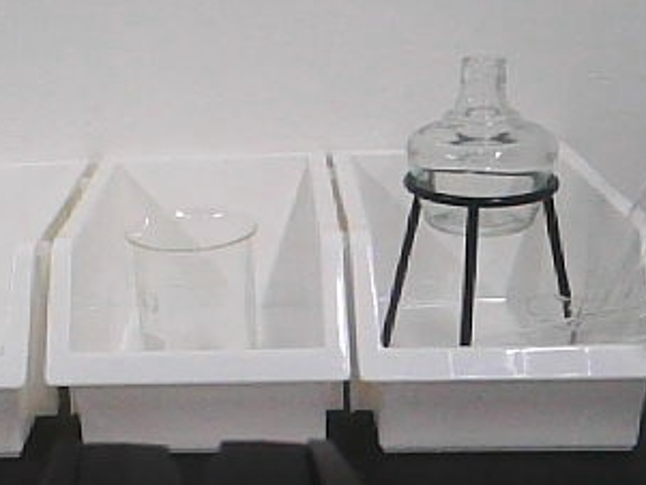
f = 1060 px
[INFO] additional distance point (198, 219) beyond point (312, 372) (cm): 18.1
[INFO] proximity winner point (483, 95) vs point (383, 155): point (483, 95)
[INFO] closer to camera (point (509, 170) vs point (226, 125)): point (509, 170)
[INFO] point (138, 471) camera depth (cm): 10.4
